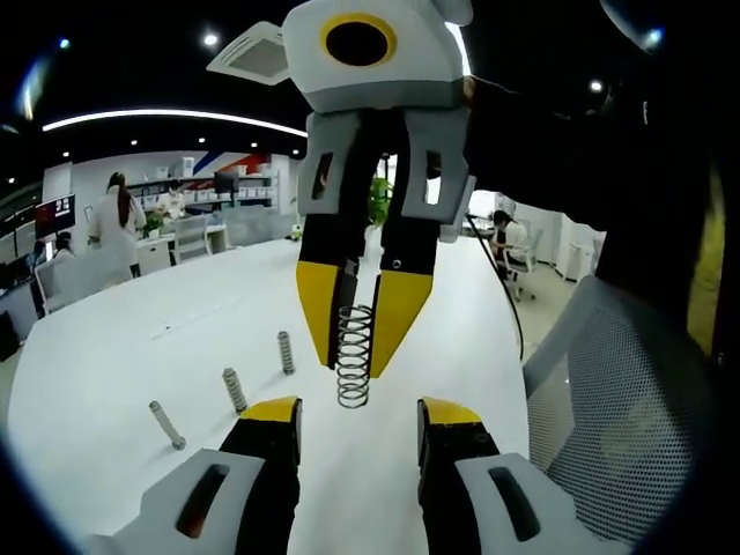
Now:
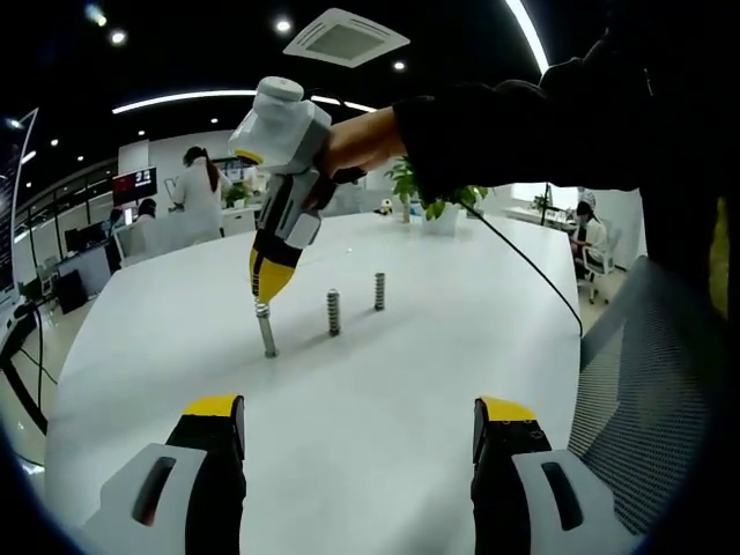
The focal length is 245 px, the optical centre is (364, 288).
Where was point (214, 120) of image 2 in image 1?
[134, 142]
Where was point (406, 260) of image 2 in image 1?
hidden
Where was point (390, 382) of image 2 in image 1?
[312, 472]
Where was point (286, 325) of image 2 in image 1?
[190, 404]
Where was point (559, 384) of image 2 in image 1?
[507, 433]
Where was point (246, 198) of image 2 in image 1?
[161, 227]
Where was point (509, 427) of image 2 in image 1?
on the gripper
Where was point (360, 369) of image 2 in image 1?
hidden
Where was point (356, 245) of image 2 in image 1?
[264, 284]
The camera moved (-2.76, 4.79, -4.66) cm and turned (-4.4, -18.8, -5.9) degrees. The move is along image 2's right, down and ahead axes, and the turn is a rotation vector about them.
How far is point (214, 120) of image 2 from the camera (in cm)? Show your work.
Match in image 1: (134, 142)
Lens distortion: too large to triangulate
Estimated depth ≈ 355.0 cm
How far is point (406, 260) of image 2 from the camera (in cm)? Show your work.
Match in image 1: hidden, so can't triangulate
Estimated depth ≈ 57.8 cm
